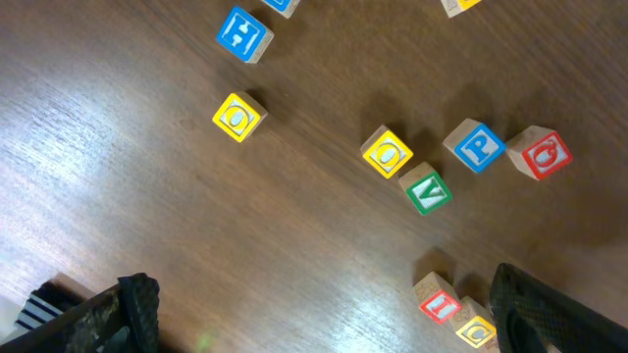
- To decrease the gap between the wooden block at (387, 153) and the blue cube at (245, 35) by moving only the wooden block at (387, 153), do I sweep it right or left in the image?
- left
- If the blue cube at (245, 35) and the wooden block at (387, 153) were packed into a tray keeping their left-to-right order from the photo, which end would the wooden block at (387, 153) go in, left or right?
- right
